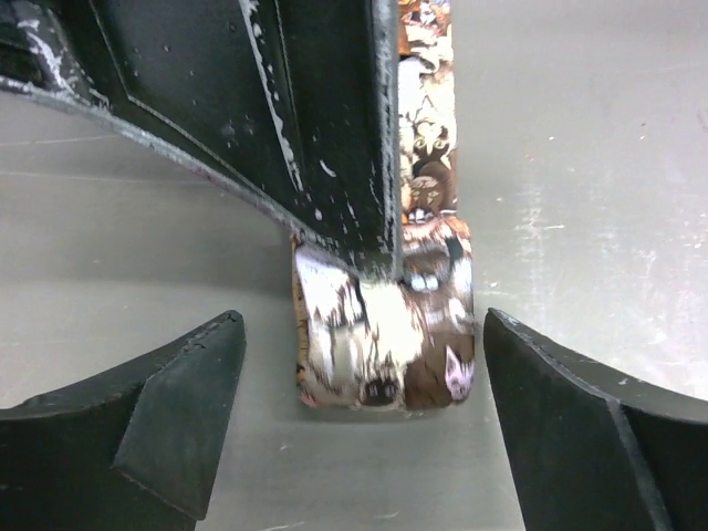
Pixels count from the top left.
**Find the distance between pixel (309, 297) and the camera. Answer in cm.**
about 12.2 cm

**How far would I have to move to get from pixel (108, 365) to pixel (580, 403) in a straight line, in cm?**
about 14.7 cm

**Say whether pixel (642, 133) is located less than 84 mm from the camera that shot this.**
no

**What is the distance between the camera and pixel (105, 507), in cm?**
about 7.3 cm

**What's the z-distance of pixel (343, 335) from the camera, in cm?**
about 12.1 cm

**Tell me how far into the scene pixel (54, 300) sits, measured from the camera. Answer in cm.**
about 15.3 cm

